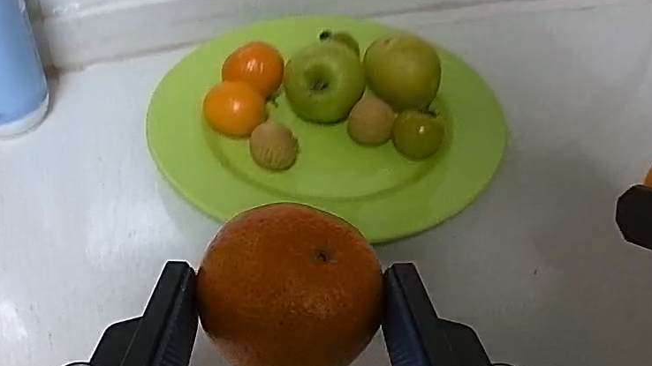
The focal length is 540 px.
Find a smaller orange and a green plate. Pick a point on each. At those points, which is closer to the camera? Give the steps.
Smaller orange: at (233, 107), depth: about 31.7 cm
Green plate: at (385, 194), depth: about 28.8 cm
Compare the depths: 28.8 < 31.7
Answer: green plate
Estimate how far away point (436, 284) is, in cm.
25.2
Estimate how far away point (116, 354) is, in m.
0.084
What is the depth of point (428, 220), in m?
0.260
